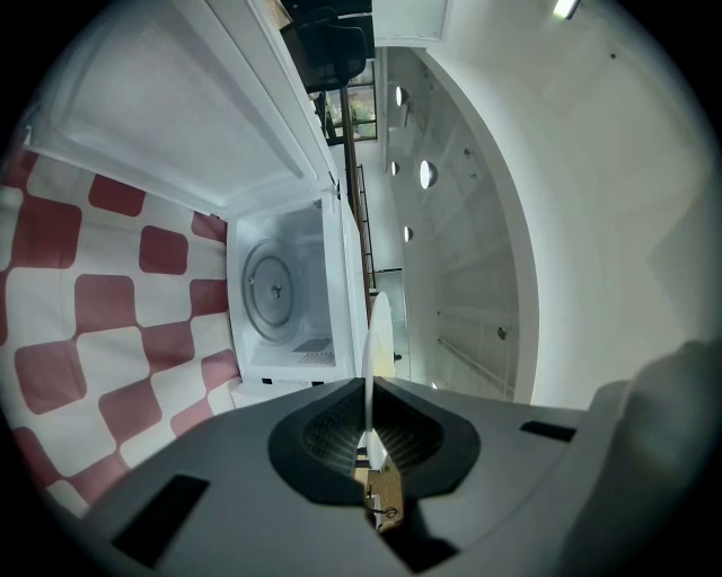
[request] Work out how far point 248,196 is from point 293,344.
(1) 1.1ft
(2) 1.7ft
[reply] (1) 1.1ft
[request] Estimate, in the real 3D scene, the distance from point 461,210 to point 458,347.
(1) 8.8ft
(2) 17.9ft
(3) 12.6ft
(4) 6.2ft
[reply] (3) 12.6ft
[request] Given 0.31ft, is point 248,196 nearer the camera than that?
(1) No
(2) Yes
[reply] (1) No
